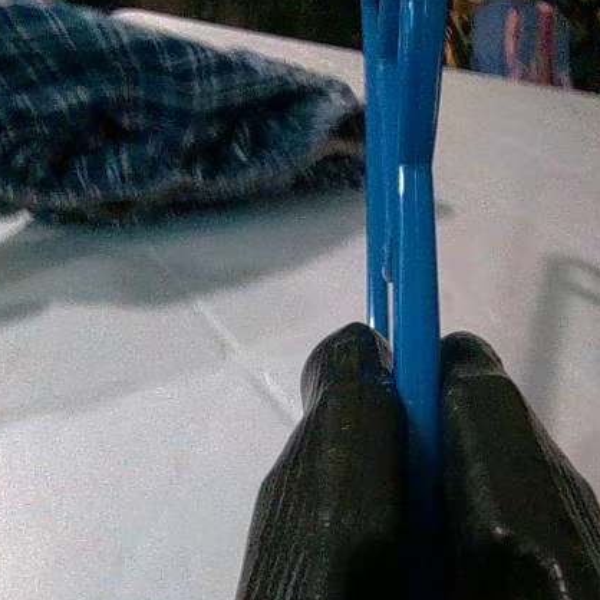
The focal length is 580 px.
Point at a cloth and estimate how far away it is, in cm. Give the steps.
Pixel: (43, 108)
Edge pixels: (114, 220), (133, 26)
Size in pixels = sqrt((133 - 114)^2 + (220 - 26)^2) = 195 px
Real size ≈ 8.2 cm
Depth = focal length * real size / size in pixels = 580 * 8.2 / 195 = 24.4 cm
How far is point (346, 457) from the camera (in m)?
0.062
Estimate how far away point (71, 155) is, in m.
0.243
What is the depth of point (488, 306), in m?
0.238
